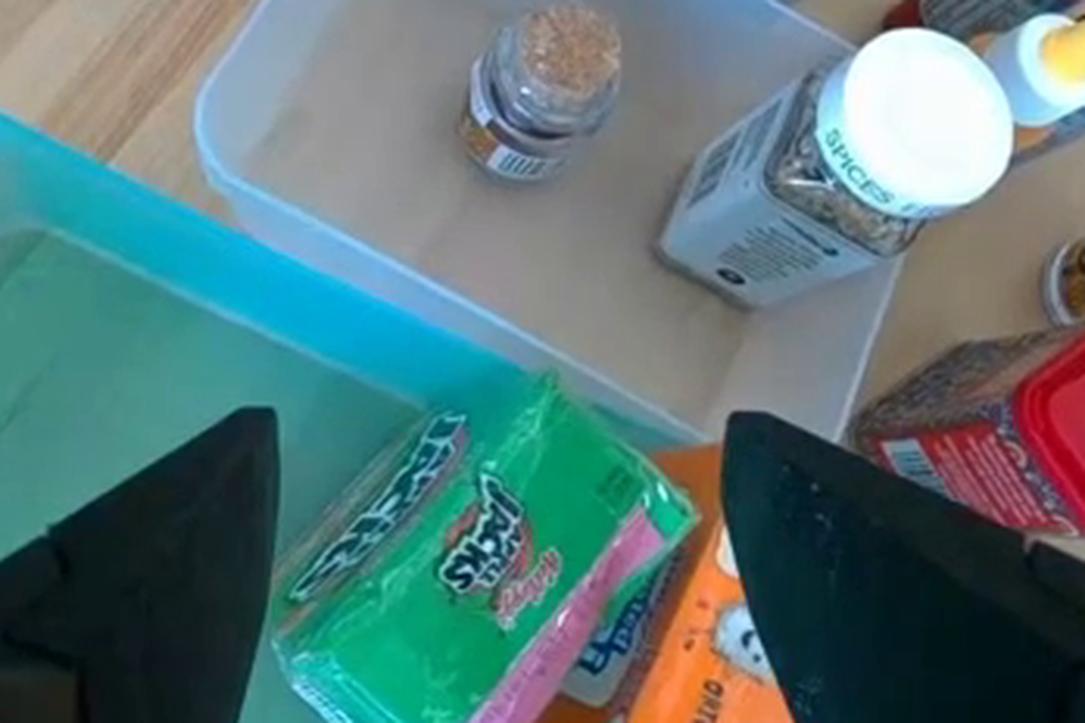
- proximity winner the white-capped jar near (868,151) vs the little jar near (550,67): the white-capped jar
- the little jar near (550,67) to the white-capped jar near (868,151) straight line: 85 millimeters
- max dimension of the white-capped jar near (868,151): 105 millimeters
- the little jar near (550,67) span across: 38 millimeters
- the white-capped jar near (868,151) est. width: 50 millimeters
